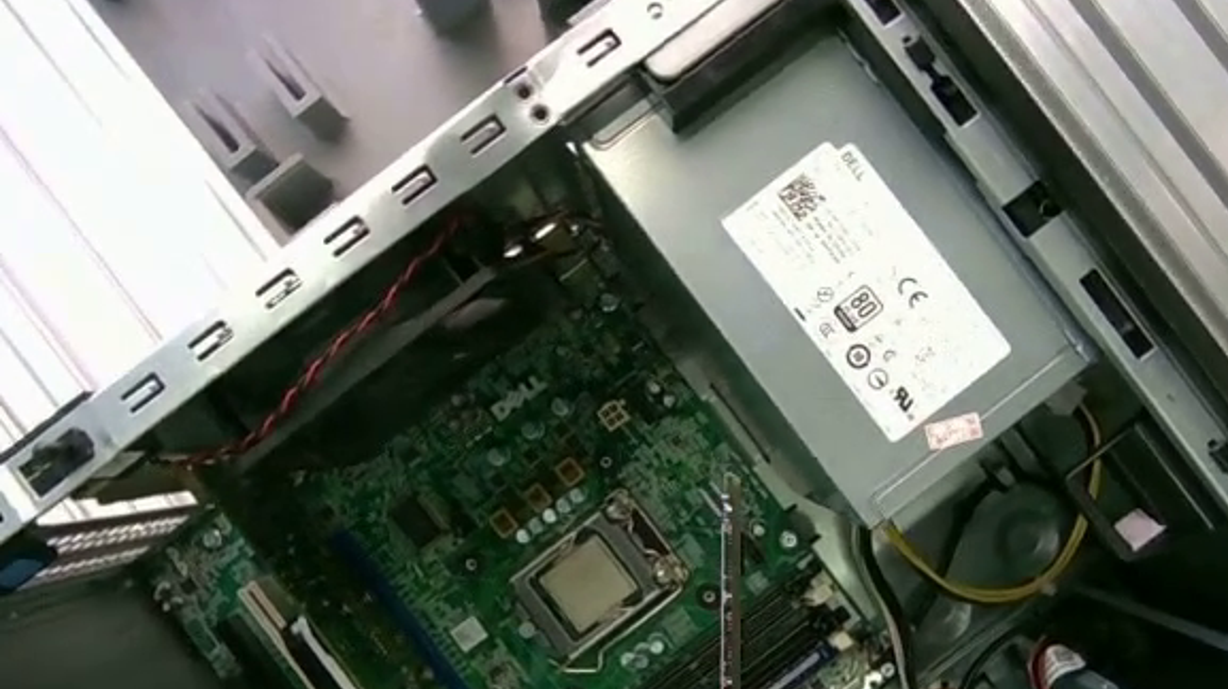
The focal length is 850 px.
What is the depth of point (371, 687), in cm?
30.5
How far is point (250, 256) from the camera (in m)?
0.39
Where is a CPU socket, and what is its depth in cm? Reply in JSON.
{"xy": [611, 570], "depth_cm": 36.7}
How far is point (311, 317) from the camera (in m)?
0.22
